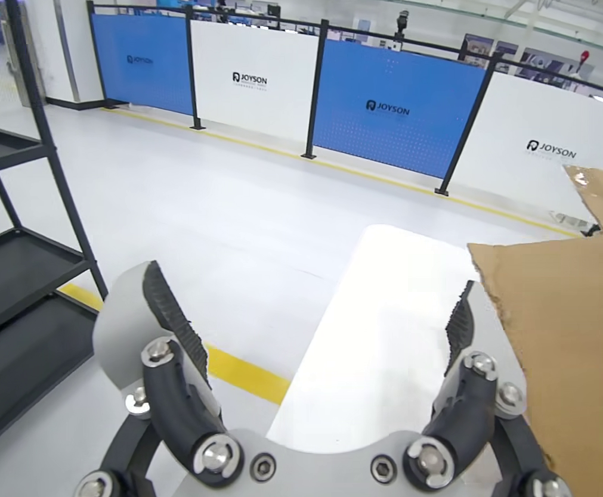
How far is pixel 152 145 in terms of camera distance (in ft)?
9.239

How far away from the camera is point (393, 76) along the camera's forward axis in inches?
100.19

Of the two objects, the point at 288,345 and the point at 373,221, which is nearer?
the point at 288,345

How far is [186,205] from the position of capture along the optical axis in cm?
192.5

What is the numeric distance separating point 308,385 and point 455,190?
3.018 metres

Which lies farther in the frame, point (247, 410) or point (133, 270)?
point (247, 410)

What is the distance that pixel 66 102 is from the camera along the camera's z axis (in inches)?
140.89

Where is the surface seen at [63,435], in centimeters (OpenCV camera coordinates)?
(-68.3, 52.8, 76.5)

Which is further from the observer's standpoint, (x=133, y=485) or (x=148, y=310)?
(x=148, y=310)

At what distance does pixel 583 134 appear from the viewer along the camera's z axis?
2168 mm

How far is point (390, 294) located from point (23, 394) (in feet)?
3.615

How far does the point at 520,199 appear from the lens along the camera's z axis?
2.564 m

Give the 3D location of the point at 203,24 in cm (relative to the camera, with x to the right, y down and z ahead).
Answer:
(-98.3, -225.0, 299.0)

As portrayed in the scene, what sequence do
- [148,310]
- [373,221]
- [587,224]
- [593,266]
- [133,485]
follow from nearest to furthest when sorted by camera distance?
[133,485] → [148,310] → [593,266] → [373,221] → [587,224]

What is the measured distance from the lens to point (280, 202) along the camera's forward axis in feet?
6.990

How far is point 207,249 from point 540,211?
2.995m

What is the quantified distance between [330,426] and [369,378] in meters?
0.062

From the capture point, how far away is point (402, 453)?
5.7 cm

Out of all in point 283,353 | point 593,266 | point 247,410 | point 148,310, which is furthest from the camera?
point 283,353

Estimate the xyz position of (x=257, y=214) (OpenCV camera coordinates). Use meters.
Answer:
(-0.292, -0.226, 1.952)

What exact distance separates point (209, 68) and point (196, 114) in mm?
522

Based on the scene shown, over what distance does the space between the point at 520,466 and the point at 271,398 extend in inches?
38.68

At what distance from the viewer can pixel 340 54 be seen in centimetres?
262.8
